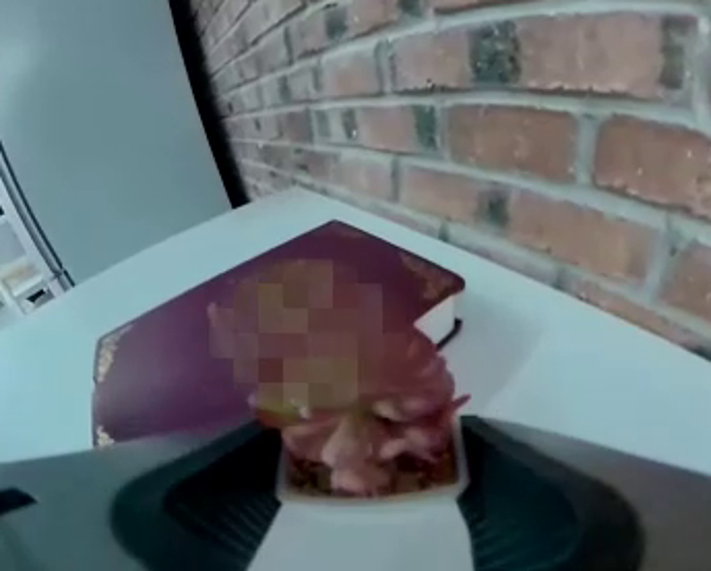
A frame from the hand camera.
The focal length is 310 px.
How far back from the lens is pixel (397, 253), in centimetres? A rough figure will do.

Roughly 21 centimetres

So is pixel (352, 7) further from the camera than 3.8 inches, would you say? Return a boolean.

True

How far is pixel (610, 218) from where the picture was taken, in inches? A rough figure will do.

Roughly 6 inches

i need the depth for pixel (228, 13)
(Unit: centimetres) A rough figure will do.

Roughly 45 centimetres

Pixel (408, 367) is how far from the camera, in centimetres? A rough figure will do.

Roughly 8 centimetres

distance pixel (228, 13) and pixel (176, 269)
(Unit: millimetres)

Roughly 499 millimetres

